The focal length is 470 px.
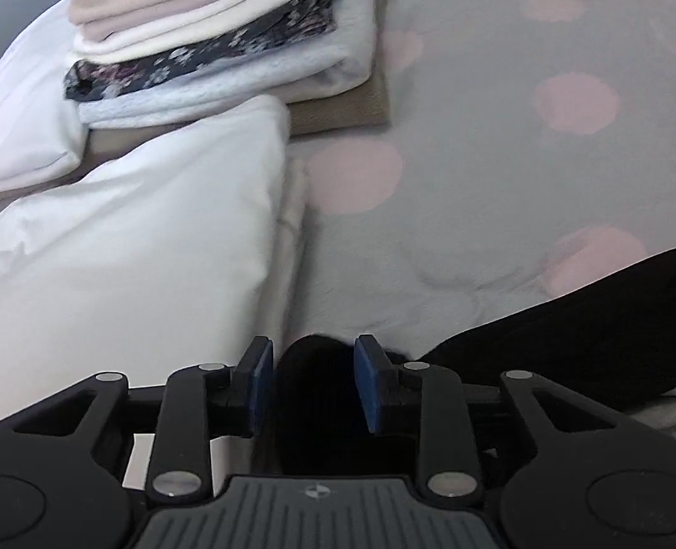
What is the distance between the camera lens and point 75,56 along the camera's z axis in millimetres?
312

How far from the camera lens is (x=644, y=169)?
27.6cm

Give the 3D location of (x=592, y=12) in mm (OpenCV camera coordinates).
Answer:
(264, -259, 371)

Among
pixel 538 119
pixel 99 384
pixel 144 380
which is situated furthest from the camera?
pixel 538 119

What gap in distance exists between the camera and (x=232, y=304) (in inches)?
8.52

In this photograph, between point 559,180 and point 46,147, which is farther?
point 46,147

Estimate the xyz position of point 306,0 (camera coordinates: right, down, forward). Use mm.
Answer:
(-20, -185, 279)

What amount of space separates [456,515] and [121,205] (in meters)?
0.274

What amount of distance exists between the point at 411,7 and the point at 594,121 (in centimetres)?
23.8

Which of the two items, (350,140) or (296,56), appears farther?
(350,140)

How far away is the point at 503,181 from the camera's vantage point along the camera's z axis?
0.985 ft

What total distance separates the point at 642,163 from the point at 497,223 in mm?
126

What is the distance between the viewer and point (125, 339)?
0.709 ft

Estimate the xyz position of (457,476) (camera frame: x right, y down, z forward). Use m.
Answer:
(0.018, 0.030, 0.064)

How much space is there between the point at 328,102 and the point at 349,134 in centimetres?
3.1

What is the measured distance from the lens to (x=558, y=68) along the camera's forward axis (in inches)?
13.41

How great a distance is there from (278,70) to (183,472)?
0.996 feet

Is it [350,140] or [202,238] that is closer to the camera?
[202,238]

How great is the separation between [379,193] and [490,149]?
0.289ft

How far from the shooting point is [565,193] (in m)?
0.284

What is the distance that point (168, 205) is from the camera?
257 millimetres

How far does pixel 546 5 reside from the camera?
38.8 centimetres

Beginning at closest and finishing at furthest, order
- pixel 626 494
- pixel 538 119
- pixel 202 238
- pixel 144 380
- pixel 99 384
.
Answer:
pixel 626 494 < pixel 99 384 < pixel 144 380 < pixel 202 238 < pixel 538 119
